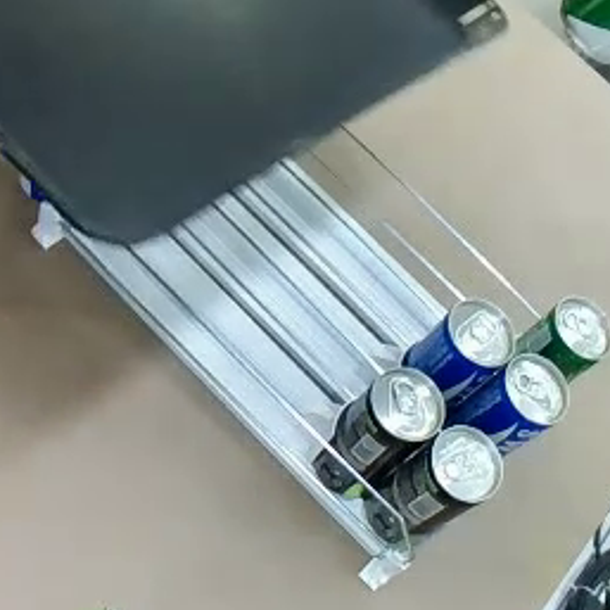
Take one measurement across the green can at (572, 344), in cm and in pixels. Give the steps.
Physical span ~ 4.8 cm
Opposite edges: (547, 316), (592, 365)
Span in pixels = sqrt((592 - 547)**2 + (365 - 316)**2) = 67 px
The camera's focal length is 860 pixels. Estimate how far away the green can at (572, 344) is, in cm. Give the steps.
Depth = focal length * physical span / span in pixels = 860 * 4.8 / 67 = 61.6 cm
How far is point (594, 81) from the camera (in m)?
0.991
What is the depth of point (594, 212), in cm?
87.8
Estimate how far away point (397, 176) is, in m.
0.801
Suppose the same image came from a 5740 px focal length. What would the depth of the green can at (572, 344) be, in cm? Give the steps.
Depth = focal length * physical span / span in pixels = 5740 * 4.8 / 67 = 411.2 cm
